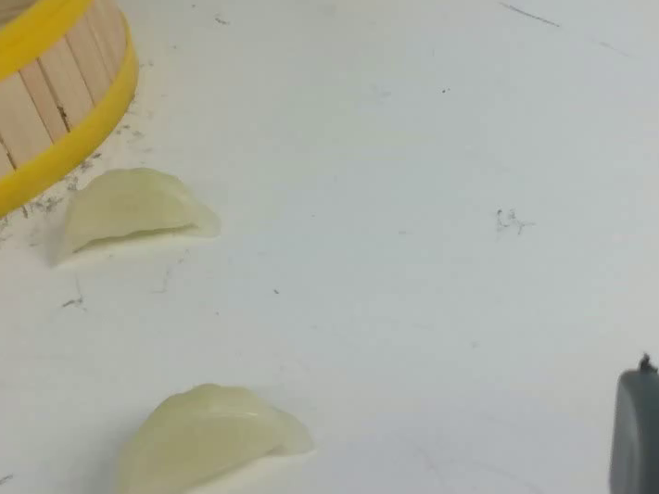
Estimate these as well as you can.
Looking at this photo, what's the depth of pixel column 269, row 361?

28.4 cm

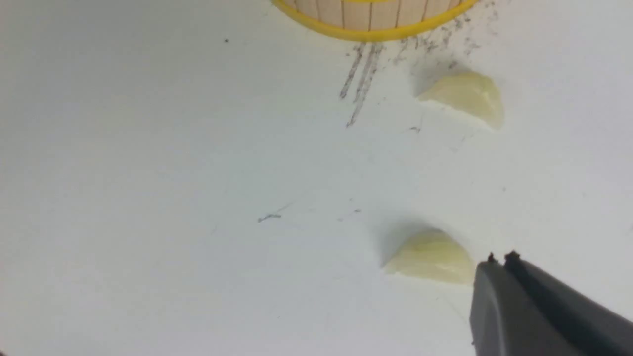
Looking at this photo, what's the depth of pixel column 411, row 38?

33.1 cm

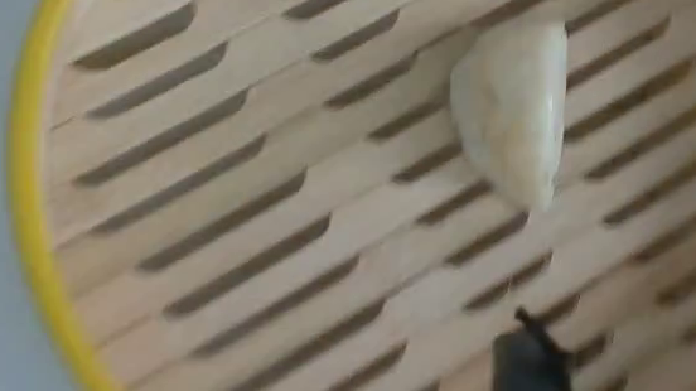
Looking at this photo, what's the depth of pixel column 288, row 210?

30.4 cm

